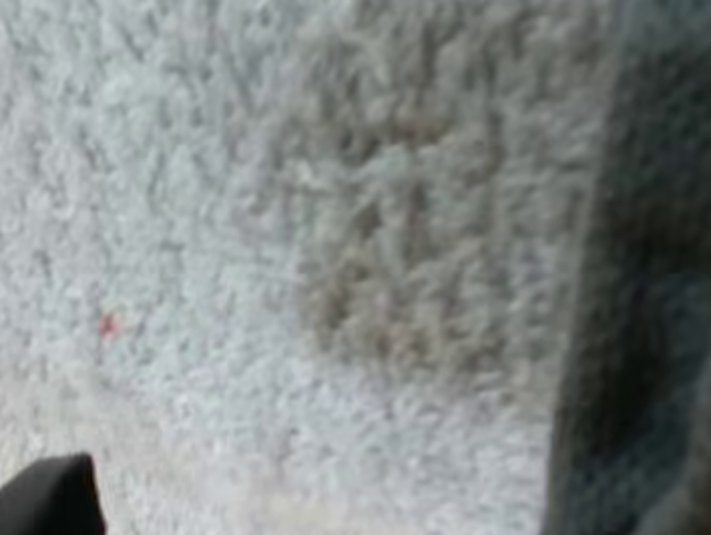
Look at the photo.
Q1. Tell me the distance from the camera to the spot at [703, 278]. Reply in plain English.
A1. From the viewpoint of this photo, the spot at [703, 278] is 11.6 centimetres away.

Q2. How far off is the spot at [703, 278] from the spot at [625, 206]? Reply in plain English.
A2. Taking depth into account, the spot at [625, 206] and the spot at [703, 278] are 1.0 centimetres apart.

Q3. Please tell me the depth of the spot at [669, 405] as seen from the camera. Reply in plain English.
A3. The distance between the lens and the spot at [669, 405] is 12.2 centimetres.

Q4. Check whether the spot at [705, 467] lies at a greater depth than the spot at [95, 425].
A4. No.

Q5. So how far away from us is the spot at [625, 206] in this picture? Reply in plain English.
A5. The spot at [625, 206] has a depth from the camera of 11.8 centimetres.

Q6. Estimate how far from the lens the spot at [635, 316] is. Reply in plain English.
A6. The spot at [635, 316] appears at a camera distance of 12.0 centimetres.

